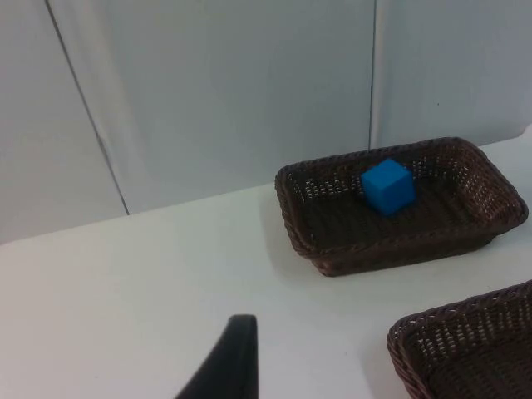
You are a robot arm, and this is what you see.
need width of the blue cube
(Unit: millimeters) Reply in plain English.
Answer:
The span of the blue cube from edge to edge is 70 mm.
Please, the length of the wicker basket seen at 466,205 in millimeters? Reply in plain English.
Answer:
The actual length of the wicker basket seen at 466,205 is close to 297 mm.
